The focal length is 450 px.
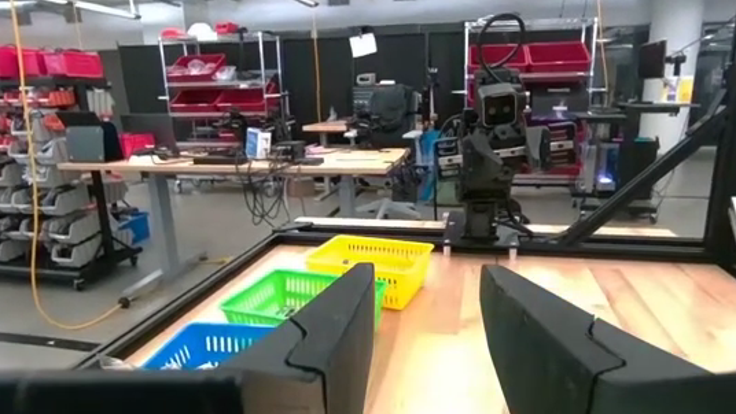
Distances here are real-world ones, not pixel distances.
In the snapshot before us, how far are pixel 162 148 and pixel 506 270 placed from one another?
2.801m

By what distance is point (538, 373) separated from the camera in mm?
72

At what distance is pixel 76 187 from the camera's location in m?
2.658

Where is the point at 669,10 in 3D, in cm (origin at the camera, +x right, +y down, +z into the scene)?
(291.7, -190.8, 413.4)

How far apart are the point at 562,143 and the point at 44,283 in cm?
318.8

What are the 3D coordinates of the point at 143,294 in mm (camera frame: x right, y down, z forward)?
(-1284, 500, 2598)

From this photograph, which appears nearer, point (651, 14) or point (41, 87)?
point (41, 87)

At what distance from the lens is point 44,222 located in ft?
8.606

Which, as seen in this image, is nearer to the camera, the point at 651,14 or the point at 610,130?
the point at 610,130

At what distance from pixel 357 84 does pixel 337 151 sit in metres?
2.361

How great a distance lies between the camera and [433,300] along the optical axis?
574 mm

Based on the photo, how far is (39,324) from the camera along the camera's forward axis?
7.573ft

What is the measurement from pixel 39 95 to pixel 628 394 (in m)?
3.110

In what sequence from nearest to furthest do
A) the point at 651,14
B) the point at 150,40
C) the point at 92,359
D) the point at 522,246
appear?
the point at 92,359 < the point at 522,246 < the point at 651,14 < the point at 150,40

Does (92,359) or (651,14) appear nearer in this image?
(92,359)

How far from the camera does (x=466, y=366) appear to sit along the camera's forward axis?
435 millimetres

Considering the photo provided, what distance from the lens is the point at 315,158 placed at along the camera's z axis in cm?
227.6

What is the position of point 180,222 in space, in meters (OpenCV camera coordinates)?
(-1.609, 0.137, 3.903)

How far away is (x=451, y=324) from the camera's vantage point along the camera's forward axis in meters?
0.517

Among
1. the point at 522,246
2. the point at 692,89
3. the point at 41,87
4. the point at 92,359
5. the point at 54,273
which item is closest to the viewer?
the point at 92,359

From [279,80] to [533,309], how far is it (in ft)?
16.297

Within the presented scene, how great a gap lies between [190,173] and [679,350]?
6.946 ft

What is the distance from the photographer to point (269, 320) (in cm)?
44.0
